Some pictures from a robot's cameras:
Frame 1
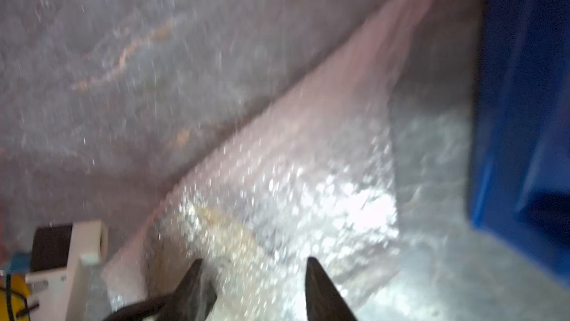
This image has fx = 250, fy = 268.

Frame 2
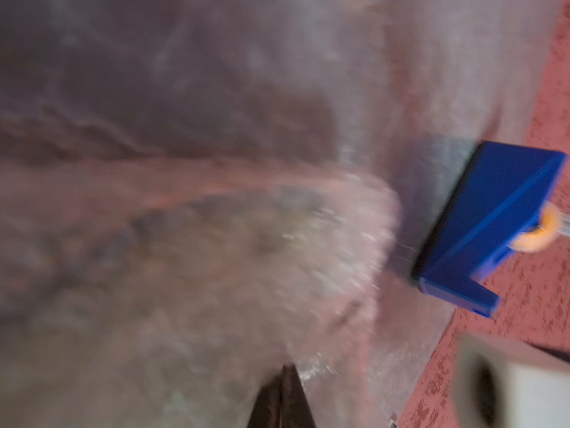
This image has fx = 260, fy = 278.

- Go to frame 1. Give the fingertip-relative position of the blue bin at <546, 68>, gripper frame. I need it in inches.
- Seen from the gripper's frame, the fingertips reach the blue bin at <546, 68> by moving 4 inches right, 3 inches up and 1 inch forward.
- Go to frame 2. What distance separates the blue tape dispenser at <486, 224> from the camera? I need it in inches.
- The blue tape dispenser at <486, 224> is at a depth of 9 inches.
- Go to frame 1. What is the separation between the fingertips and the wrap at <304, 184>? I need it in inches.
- From the end effector fingertips to the wrap at <304, 184> it is 4 inches.
